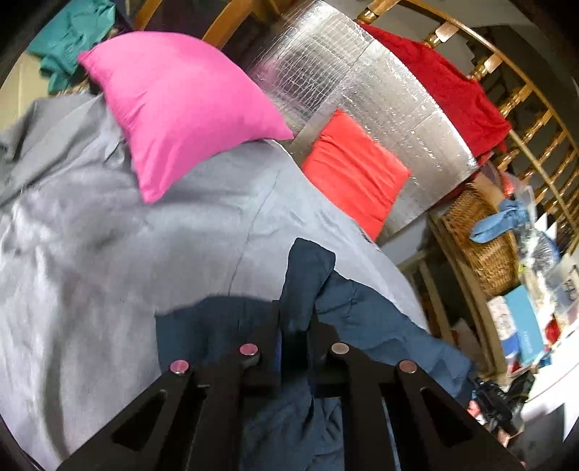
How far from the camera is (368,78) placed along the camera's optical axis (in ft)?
1.978

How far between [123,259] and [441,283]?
4.102 ft

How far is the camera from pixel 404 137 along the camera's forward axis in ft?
2.407

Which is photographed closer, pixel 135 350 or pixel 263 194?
pixel 135 350

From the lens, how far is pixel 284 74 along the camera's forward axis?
2.103 ft

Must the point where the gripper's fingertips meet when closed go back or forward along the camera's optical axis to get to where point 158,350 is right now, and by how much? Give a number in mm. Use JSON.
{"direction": "forward", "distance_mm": 42}

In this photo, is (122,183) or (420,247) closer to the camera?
(122,183)

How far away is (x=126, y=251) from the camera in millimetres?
222

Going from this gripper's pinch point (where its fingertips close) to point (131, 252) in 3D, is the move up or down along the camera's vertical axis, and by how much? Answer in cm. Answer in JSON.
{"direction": "up", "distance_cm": 3.0}

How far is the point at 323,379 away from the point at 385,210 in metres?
0.839

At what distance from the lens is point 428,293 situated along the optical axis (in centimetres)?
97.4

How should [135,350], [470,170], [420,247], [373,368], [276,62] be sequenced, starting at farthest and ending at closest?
1. [420,247]
2. [470,170]
3. [276,62]
4. [135,350]
5. [373,368]

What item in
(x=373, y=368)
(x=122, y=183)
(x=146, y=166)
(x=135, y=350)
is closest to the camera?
(x=373, y=368)

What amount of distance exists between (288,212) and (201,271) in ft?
0.871

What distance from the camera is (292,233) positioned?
477 mm

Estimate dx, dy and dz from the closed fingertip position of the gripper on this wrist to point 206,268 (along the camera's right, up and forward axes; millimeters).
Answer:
(-115, 7, 164)

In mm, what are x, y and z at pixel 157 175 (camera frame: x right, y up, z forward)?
(-179, 99, 253)

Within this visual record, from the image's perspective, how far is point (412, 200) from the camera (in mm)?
897

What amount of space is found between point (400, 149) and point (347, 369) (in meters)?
0.944

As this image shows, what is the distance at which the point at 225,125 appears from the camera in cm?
30.3

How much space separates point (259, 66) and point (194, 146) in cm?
64.0

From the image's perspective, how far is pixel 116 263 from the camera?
0.205 m

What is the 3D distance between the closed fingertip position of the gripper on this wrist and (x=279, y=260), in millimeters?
277

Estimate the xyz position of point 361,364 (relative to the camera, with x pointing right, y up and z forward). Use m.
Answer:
(0.025, -0.040, 0.068)

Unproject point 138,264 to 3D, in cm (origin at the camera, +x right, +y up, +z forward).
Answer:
(-18.5, -1.9, 22.6)

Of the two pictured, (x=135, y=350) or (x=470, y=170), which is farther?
(x=470, y=170)

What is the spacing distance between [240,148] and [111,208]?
0.283m
